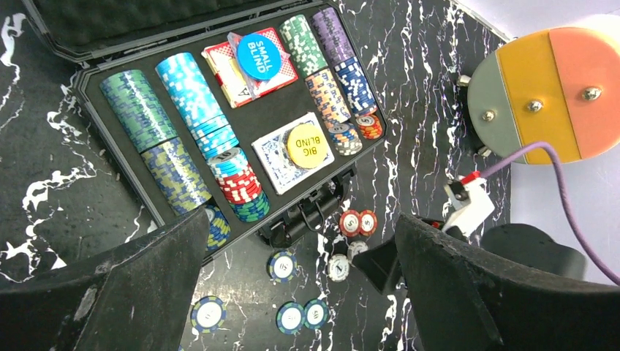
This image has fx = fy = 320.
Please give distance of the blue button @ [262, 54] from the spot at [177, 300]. Approximately 282 millimeters
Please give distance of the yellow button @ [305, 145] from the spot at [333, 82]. Approximately 95 millimeters
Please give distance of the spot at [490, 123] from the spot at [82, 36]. Approximately 648 millimeters
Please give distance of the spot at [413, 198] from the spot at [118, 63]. Approximately 473 millimeters
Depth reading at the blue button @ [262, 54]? Approximately 334 millimeters
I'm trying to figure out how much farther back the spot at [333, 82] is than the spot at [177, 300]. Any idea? Approximately 279 millimeters
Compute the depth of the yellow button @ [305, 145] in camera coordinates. Approximately 357 millimeters
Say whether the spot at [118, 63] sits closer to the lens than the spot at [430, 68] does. Yes
